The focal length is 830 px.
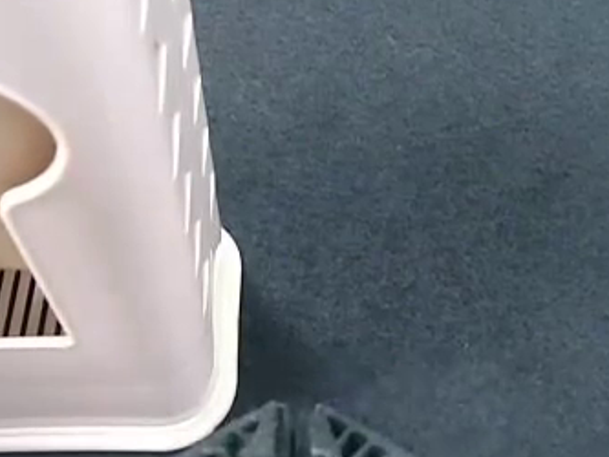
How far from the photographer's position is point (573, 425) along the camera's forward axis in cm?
19.8

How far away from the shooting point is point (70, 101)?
0.356 ft

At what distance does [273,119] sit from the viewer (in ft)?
0.826

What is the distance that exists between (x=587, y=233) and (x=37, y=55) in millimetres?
169

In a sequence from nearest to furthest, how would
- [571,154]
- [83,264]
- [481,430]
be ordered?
1. [83,264]
2. [481,430]
3. [571,154]

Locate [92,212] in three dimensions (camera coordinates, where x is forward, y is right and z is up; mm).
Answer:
(126, -32, 2)

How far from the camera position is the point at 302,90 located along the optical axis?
25.8 cm

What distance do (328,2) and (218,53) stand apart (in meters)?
0.042

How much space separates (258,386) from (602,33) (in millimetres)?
162

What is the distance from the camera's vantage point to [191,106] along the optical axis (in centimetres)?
15.7

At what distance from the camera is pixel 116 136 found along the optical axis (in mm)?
117

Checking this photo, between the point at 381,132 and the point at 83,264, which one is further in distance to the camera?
the point at 381,132

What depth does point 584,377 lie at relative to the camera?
205 millimetres

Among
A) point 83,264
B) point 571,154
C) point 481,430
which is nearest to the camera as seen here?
point 83,264

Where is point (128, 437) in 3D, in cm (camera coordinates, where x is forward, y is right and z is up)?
(19.2, -4.1, -4.9)

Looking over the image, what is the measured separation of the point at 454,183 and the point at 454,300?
1.50 inches

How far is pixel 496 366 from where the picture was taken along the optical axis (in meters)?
0.207

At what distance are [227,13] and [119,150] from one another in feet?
0.547

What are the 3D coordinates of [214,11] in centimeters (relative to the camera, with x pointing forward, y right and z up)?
(27.6, -2.9, 7.0)

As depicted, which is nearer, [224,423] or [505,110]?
[224,423]

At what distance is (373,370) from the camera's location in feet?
0.678

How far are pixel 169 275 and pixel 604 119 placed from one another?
0.518 ft
